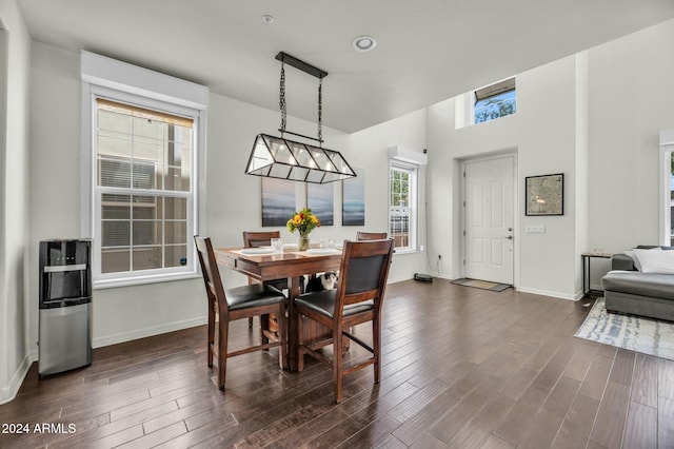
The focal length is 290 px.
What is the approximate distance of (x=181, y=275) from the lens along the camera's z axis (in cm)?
316

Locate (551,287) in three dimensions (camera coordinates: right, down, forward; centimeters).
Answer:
(333, 97, 450)

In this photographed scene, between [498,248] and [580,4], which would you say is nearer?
[580,4]

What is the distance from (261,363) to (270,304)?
22.8 inches

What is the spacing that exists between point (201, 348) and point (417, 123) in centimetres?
540

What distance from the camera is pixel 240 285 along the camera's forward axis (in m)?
3.59

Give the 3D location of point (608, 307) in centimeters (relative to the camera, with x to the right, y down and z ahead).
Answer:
(339, 103, 362)

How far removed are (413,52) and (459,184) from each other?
3.83 metres

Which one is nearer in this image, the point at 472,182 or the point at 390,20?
the point at 390,20

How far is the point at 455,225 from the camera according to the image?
5.75 meters

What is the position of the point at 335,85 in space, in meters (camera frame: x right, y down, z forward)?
(-0.02, -1.54, 3.21)

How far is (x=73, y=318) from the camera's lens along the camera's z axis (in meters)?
2.23

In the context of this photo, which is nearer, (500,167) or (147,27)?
(147,27)

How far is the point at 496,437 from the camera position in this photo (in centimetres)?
155

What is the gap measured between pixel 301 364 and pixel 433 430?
3.46ft

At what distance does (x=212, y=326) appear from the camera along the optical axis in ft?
7.63

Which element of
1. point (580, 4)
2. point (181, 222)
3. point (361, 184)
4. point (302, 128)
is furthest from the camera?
point (361, 184)

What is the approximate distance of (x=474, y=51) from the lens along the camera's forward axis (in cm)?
254

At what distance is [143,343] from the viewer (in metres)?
2.77

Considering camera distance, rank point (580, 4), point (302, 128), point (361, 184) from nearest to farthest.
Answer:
point (580, 4) → point (302, 128) → point (361, 184)

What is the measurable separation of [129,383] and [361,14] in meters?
3.16

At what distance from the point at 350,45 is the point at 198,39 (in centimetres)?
127

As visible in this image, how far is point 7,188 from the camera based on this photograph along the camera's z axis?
1.88m
